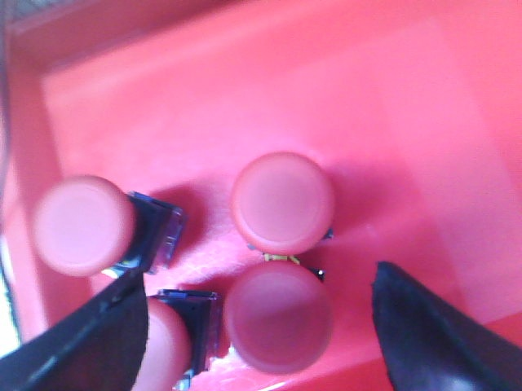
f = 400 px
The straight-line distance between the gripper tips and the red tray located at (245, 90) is 0.147 m.
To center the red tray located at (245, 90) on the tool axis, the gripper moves 0.011 m left and 0.041 m up.
